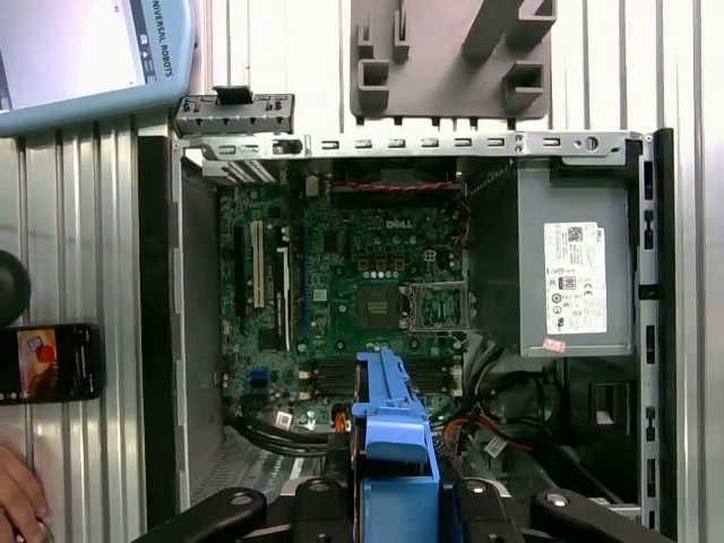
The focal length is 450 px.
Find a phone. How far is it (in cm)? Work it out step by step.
Position in the image: (49, 362)
Edges: (49, 326), (53, 401)
Apparent size = √((53 - 49)² + (401 - 326)²) = 75 px
Physical size ≈ 7.9 cm
Distance = focal length × physical size / apparent size = 450 × 7.9 / 75 = 47.4 cm
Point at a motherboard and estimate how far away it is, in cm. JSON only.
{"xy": [335, 272], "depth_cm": 45.2}
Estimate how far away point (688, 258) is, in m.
0.469
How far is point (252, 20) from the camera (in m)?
0.465
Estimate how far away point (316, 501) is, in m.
0.103
